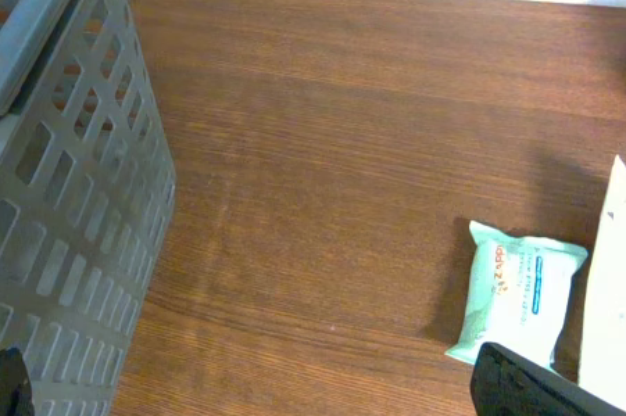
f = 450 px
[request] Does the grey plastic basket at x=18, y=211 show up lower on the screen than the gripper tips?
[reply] no
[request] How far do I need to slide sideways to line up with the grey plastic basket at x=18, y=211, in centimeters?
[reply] 8.6 left
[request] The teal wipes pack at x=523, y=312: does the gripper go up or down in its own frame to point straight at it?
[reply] down
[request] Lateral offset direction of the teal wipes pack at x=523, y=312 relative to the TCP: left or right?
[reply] right
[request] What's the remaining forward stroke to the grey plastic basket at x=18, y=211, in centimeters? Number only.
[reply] 7.8
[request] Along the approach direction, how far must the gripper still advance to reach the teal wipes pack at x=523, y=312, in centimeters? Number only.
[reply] 18.6
